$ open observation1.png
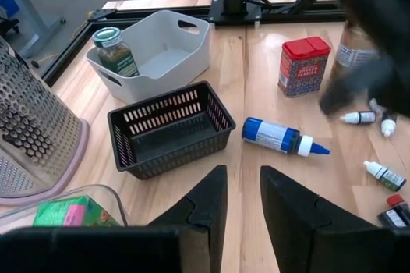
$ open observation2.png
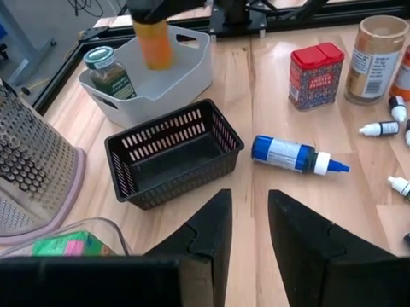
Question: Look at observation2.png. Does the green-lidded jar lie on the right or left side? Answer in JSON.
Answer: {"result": "left"}

